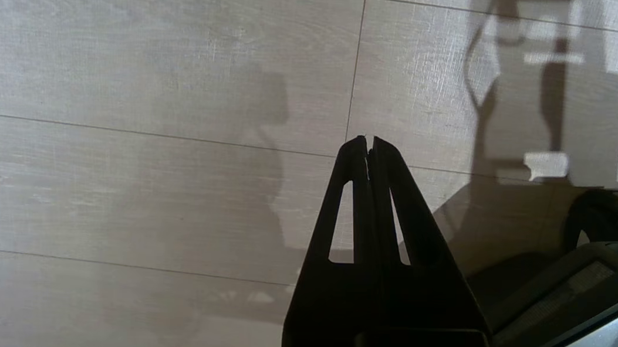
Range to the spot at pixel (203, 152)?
509 mm

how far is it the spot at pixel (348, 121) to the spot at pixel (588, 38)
304 mm

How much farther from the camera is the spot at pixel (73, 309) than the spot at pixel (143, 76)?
111 mm

